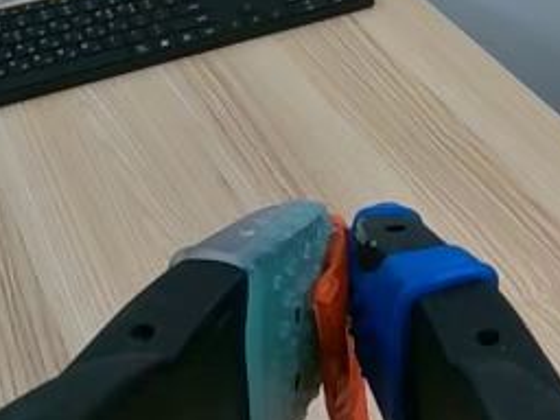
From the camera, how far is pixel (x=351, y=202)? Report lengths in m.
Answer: 0.613 m
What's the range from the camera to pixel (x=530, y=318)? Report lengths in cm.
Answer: 52.5 cm
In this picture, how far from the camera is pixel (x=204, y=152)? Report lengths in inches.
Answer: 26.1 in
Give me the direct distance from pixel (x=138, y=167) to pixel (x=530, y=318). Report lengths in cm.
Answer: 30.9 cm
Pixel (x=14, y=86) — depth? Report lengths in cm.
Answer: 71.8 cm
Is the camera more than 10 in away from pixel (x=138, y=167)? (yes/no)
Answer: Yes
